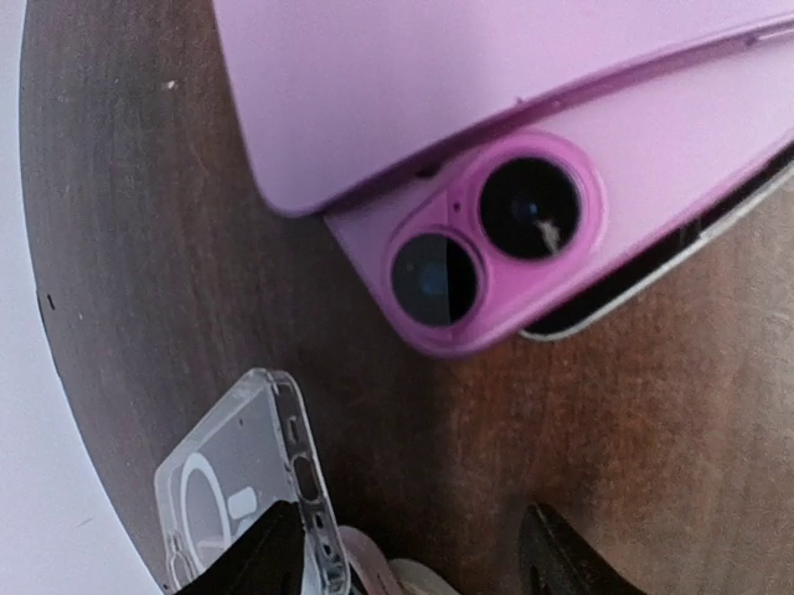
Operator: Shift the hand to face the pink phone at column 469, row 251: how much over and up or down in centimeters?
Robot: 0.8 centimetres to the right; 7.0 centimetres up
